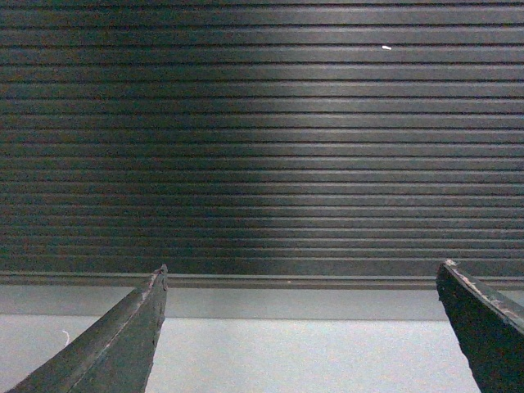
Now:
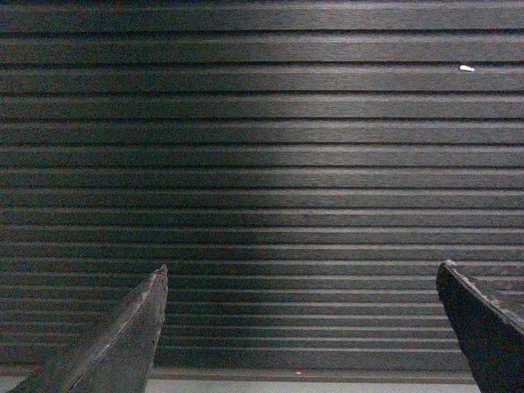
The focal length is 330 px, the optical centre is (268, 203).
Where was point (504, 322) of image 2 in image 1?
on the gripper
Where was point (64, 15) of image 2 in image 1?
[136, 22]
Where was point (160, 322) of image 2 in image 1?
on the gripper
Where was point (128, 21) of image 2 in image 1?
[175, 25]
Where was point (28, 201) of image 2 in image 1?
[100, 148]
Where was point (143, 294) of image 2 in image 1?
on the gripper
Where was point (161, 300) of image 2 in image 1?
on the gripper
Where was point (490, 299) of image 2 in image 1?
on the gripper
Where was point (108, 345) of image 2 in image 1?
on the gripper
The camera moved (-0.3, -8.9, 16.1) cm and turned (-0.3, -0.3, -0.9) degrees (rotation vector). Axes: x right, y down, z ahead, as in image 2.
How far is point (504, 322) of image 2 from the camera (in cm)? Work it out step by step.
In image 1: it moves with the camera, so can't triangulate
Estimated depth ~ 7.3 cm
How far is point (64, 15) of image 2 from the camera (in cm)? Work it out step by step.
In image 1: (136, 22)
Lens distortion: small
Without the rotation = (136, 22) rotated by (0.3, 0.3, 0.9) degrees = (140, 18)
Shift in x = 140 - 64 = 76 px
Pixels from centre = 140 - 268 = -128 px
Depth = (focal length * move right - pixels from centre * move ahead) / shift = (330 * (-0.3) - (-128) * 16.1) / 76 = (-99 - (-2060.8)) / 76 = 1961.8 / 76 = 25.8 cm
